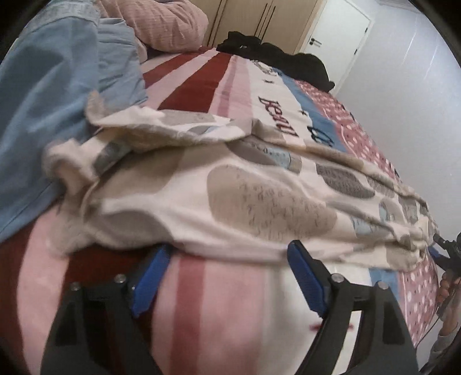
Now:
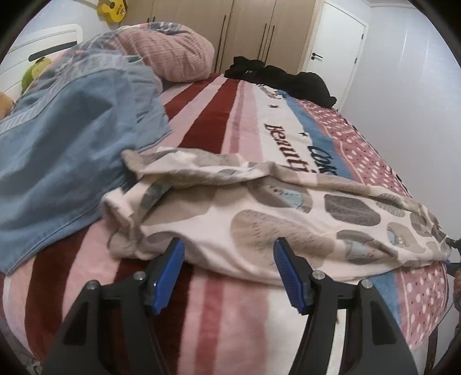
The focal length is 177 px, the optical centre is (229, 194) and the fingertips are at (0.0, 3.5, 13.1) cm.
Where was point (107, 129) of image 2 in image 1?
[54, 90]
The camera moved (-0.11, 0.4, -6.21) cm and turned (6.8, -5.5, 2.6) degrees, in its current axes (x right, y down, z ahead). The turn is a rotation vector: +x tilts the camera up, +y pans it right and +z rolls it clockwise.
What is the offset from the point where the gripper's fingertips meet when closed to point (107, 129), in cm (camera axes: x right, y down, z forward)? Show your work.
Match in image 1: (54, 90)
Lens distortion: too large to triangulate
Estimated depth ≈ 14.7 cm
Right of the camera ≈ -13.2 cm
Down from the camera ≈ -7.0 cm
From the fingertips = (right, down, depth) - fingertips = (-13.2, -7.0, 14.7) - (0.0, 3.5, 13.1) = (-13.2, -10.5, 1.6) cm
Between the fingers? no
